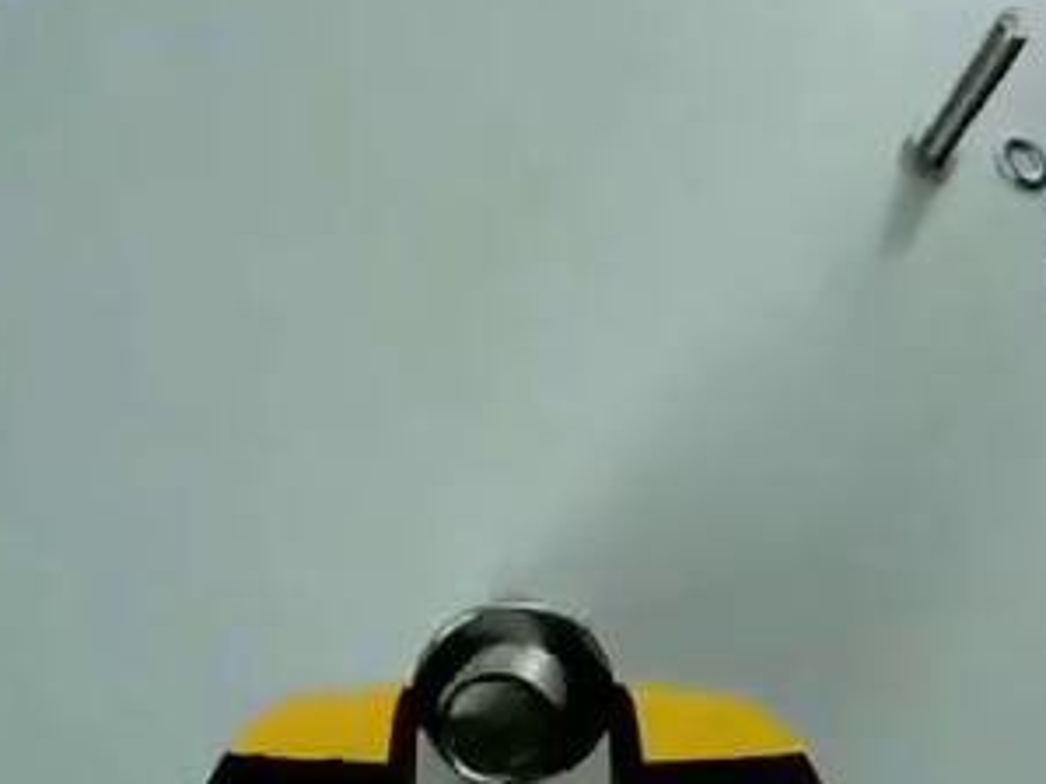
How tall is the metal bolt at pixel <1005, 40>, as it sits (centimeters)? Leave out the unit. 6.2
